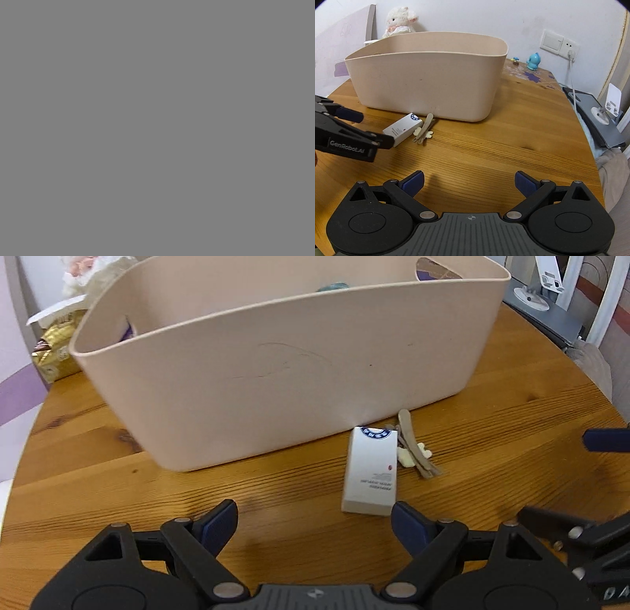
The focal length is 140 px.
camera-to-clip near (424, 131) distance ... 206 mm
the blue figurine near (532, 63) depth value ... 447 mm
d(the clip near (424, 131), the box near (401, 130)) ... 34 mm
